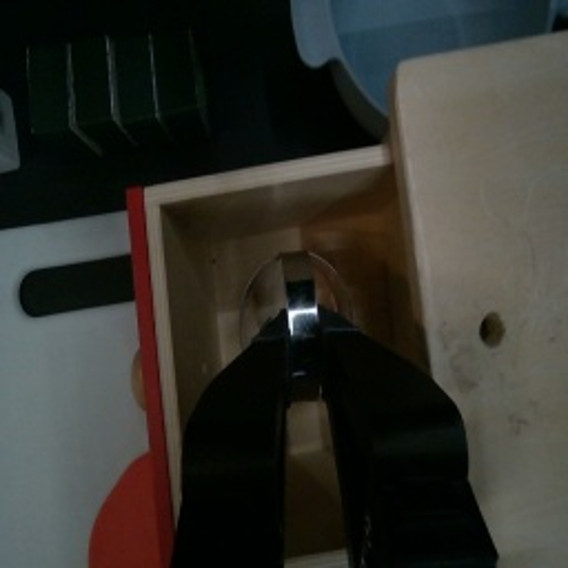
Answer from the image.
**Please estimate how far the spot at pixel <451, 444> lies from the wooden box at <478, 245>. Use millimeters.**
66

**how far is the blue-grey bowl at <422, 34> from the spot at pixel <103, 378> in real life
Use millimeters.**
268

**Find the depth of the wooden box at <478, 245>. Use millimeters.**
118

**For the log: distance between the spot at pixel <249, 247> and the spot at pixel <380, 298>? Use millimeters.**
85

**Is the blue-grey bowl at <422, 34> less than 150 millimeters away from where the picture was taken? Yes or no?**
No

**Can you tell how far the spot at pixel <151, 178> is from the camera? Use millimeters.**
229

